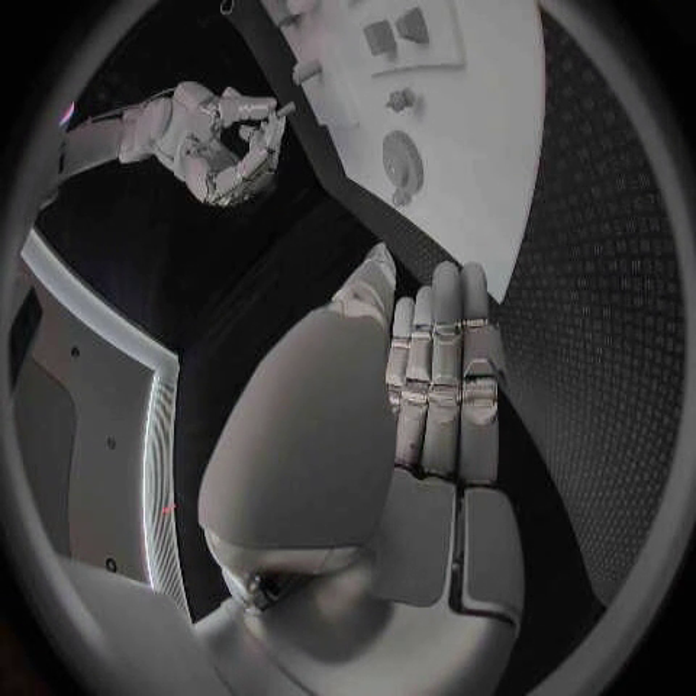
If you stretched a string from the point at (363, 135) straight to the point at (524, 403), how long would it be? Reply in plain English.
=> The direct distance between the point at (363, 135) and the point at (524, 403) works out to 34.4 cm.
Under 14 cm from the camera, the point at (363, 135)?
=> no
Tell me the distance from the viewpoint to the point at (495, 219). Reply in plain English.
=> In camera coordinates, the point at (495, 219) has a depth of 11.6 cm.
